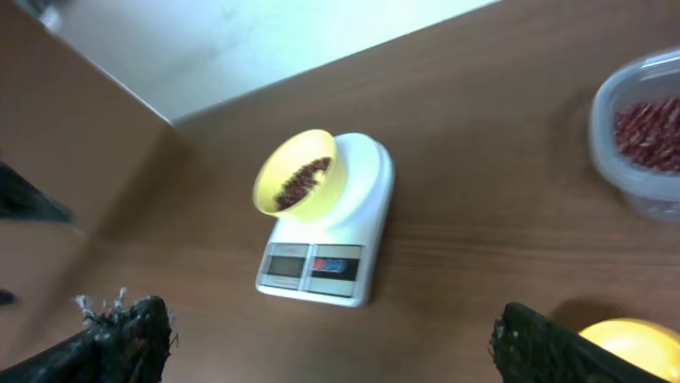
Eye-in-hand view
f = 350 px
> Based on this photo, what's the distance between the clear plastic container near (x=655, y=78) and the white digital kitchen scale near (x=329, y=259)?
About 31.6 centimeters
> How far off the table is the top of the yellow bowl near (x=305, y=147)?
About 7.9 centimeters
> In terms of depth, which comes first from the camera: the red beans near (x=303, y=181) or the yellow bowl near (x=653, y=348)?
The yellow bowl
